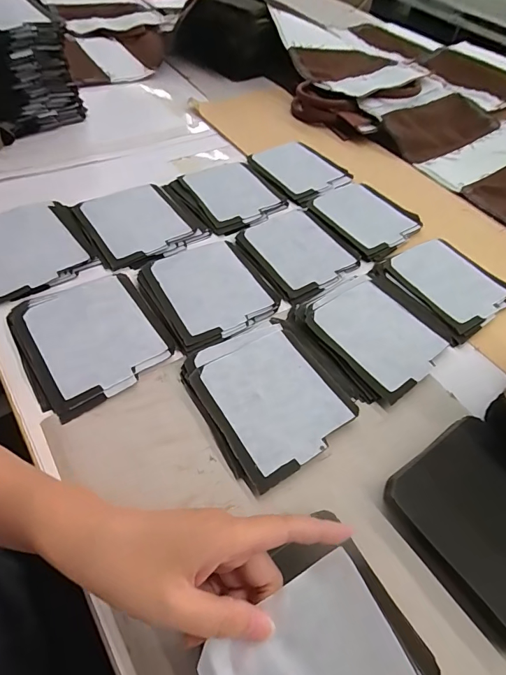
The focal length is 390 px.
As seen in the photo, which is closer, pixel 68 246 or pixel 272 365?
pixel 272 365

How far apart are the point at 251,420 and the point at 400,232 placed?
0.369 m

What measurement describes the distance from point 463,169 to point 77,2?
1036 millimetres

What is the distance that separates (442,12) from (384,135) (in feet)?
6.027

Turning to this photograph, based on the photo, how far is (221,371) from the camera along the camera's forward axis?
0.400 m

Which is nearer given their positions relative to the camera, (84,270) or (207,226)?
(84,270)

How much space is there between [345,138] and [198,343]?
54.3 cm

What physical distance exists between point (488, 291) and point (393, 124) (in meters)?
0.407

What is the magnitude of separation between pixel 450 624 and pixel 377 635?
0.123m

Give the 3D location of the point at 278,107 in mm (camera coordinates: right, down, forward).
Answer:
(51, -455, 783)

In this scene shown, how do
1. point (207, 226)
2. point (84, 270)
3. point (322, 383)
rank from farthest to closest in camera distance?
point (207, 226) → point (84, 270) → point (322, 383)

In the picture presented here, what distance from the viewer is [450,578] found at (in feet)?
1.005

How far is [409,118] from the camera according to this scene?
29.46 inches

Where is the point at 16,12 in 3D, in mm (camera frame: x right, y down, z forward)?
(-328, -451, 547)

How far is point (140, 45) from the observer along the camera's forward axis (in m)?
0.974

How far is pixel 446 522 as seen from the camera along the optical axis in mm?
323

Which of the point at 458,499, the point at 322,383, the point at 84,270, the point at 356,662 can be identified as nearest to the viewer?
the point at 356,662

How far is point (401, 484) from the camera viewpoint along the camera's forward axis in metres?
0.338

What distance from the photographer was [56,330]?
0.410m

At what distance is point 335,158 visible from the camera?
27.07 inches

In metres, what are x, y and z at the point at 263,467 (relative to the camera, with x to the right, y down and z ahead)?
(0.010, 0.114, 0.348)

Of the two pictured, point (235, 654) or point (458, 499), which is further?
point (458, 499)

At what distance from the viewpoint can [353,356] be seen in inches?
17.01
